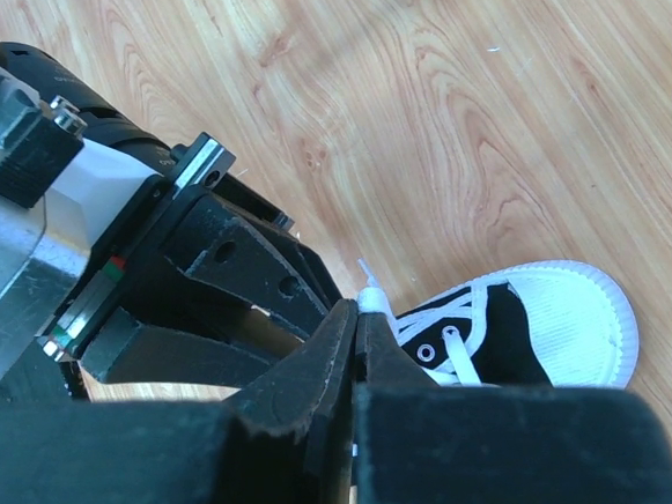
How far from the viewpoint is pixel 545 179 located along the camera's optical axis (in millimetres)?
280

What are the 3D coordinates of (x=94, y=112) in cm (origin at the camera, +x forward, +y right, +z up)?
(19.4, -9.0, 5.2)

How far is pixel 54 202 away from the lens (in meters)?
0.104

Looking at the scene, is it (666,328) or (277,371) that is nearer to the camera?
(277,371)

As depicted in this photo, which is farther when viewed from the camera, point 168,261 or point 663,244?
point 663,244

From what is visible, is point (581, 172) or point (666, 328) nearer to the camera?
point (666, 328)

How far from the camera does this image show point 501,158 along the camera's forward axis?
29.2 centimetres

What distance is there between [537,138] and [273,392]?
254 millimetres

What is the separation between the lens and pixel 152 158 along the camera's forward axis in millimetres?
181

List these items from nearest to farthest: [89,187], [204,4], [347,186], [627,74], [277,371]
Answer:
1. [277,371]
2. [89,187]
3. [627,74]
4. [347,186]
5. [204,4]

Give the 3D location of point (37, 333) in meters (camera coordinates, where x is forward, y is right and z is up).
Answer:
(0.098, -0.056, -0.015)

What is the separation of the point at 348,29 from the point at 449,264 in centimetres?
17.8

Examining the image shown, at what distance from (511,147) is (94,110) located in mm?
218

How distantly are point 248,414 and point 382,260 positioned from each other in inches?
9.87

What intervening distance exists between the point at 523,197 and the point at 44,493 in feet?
0.944

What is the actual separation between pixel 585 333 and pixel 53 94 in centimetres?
24.6

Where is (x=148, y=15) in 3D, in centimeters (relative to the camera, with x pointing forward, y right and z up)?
(43.1, -15.7, 20.0)

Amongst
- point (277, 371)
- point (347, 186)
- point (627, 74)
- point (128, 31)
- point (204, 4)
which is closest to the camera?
point (277, 371)

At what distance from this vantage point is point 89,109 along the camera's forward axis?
19.2 centimetres

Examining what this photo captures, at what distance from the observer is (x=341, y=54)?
34.5 centimetres

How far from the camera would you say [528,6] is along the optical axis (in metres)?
0.290

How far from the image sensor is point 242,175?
1.236 feet

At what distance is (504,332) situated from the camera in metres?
0.246
